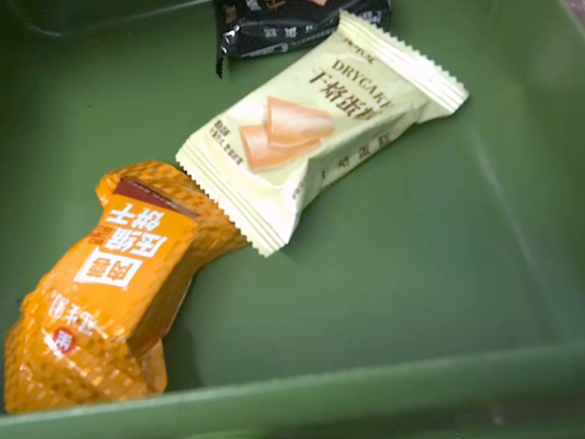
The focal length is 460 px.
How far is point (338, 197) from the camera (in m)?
0.160
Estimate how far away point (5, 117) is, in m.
0.194
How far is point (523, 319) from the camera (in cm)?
12.8
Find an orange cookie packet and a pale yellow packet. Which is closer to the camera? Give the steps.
Orange cookie packet: at (83, 345), depth: about 12.7 cm
Pale yellow packet: at (334, 109), depth: about 16.2 cm
Compare the depths: 12.7 < 16.2
Closer to the camera: orange cookie packet
